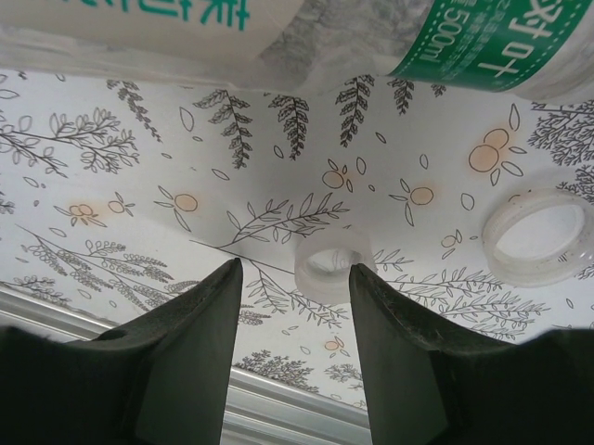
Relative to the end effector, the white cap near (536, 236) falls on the right.
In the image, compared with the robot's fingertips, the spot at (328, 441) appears lower.
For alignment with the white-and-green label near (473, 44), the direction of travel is right.
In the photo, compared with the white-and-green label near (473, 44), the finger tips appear lower.
